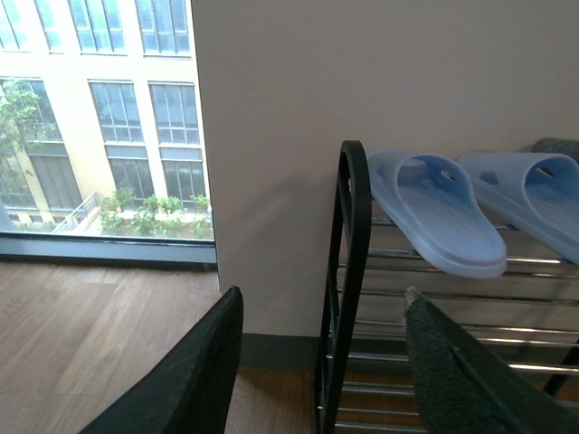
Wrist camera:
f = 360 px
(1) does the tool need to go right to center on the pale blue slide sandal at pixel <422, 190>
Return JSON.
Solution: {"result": true}
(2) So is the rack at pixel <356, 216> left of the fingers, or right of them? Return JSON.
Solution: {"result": "right"}
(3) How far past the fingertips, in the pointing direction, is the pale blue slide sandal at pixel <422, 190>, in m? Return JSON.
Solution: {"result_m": 0.295}
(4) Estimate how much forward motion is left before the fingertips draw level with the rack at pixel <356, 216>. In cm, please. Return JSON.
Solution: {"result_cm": 19.9}
